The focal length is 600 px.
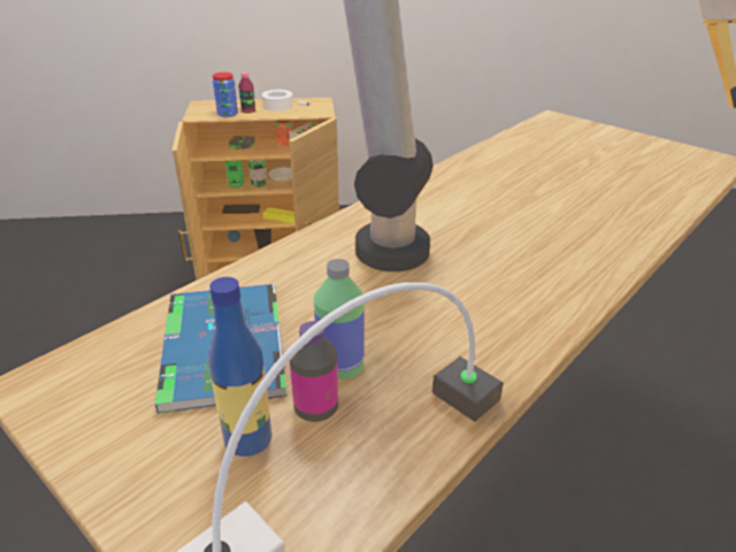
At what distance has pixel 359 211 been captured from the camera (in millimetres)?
1243

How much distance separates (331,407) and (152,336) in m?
0.32

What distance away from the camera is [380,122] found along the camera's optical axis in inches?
36.78

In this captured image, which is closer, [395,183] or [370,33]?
[370,33]

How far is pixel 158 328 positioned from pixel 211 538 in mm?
432

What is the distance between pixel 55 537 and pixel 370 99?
148.5 centimetres

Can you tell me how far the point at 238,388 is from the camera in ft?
2.14

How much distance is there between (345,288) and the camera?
0.76 meters

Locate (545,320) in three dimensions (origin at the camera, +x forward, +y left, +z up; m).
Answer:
(0.940, -0.280, -0.070)

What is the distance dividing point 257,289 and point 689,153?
118.3 centimetres

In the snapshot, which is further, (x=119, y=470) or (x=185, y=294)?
(x=185, y=294)

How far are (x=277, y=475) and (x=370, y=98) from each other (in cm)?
56.6

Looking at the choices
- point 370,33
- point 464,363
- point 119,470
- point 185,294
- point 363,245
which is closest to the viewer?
point 119,470

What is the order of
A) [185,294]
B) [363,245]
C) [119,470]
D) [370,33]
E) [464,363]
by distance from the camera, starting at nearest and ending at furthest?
[119,470], [464,363], [370,33], [185,294], [363,245]

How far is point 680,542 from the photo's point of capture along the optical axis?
5.333 ft

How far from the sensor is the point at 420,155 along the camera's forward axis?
3.289ft

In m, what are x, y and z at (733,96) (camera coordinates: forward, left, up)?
(0.806, -0.494, 0.244)

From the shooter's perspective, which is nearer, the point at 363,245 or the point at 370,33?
the point at 370,33

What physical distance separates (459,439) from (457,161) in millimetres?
877

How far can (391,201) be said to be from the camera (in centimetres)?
98.3

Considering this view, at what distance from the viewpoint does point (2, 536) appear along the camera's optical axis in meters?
1.63

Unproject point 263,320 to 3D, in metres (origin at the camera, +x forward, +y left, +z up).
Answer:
(0.908, 0.159, -0.068)

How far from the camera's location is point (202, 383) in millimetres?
794
